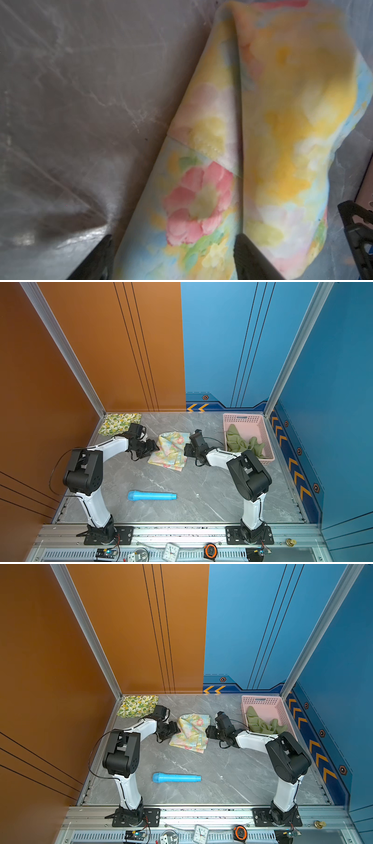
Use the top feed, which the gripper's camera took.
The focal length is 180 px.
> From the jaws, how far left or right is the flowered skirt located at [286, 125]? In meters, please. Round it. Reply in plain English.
I need to move sideways to line up with the flowered skirt located at [286, 125], and the move is 0.05 m right.
